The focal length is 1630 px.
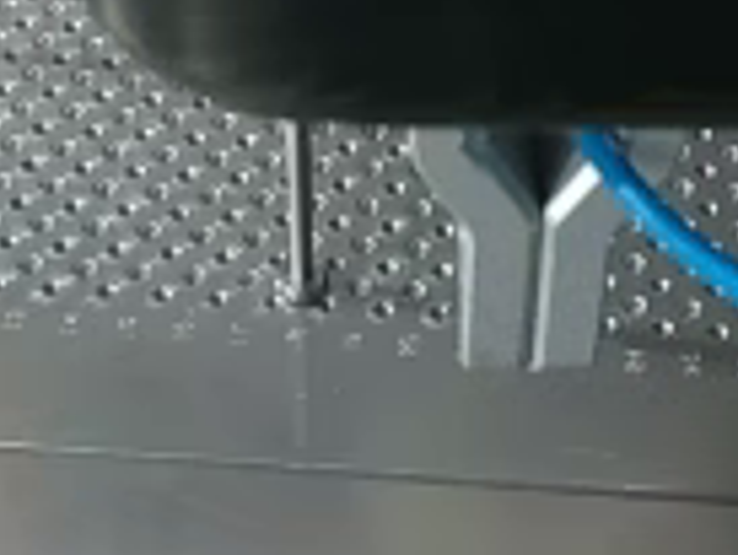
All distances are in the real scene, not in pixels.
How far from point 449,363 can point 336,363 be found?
39 millimetres

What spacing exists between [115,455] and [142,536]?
0.107 feet

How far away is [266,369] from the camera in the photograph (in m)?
0.568

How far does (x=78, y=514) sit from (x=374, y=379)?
110 mm

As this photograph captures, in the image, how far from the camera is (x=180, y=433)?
55.1 centimetres

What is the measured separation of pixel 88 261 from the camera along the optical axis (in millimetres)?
600

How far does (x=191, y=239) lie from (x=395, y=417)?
10.9 cm

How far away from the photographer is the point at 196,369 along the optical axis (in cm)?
56.8

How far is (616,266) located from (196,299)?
0.154m

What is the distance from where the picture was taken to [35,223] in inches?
24.07

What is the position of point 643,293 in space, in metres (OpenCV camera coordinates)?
(0.100, 0.006, 0.594)

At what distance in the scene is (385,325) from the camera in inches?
22.91

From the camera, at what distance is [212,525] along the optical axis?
0.527 m

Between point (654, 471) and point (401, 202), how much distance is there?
0.481 feet

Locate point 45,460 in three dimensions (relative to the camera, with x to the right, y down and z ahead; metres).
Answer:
(-0.106, 0.060, 0.543)

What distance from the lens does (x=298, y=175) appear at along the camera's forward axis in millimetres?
549

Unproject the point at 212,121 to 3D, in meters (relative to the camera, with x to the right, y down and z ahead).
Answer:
(-0.062, -0.062, 0.649)

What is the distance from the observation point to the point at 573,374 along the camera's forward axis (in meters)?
0.568
